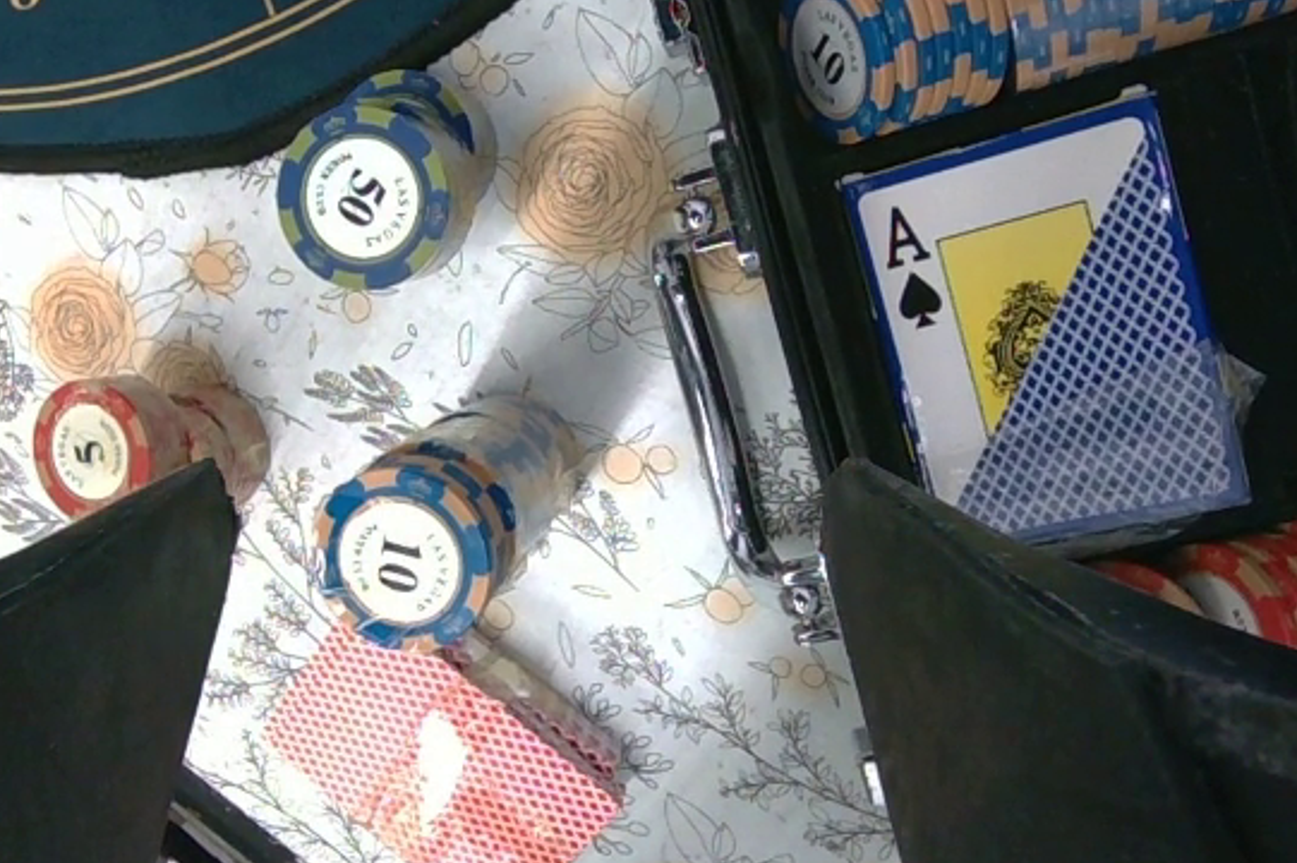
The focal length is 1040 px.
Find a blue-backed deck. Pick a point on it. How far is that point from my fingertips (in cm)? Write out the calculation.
Where the fingertips would meet: at (524, 482), depth ≈ 14.9 cm
Blue-backed deck: at (1051, 329), depth ≈ 22.8 cm
Forward = object depth − fingertip depth = 22.8 − 14.9 = 7.9 cm
Right of the fingertips ≈ 11.6 cm
Down from the fingertips ≈ -2.4 cm
Distance = √(forward² + right² + down²) = √(7.9² + 11.6² + (-2.4)²) = 14.2 cm
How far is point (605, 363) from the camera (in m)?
0.286
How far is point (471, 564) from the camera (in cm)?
21.4
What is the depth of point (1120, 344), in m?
0.224
